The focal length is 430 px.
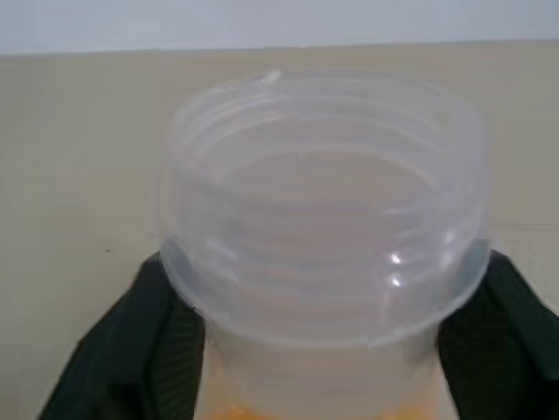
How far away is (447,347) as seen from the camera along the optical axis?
0.258 feet

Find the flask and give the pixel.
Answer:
(325, 276)

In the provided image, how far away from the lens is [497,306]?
0.067 metres

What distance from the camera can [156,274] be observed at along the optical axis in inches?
2.94

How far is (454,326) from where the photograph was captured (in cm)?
7.6

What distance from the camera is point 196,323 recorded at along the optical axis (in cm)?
7.9
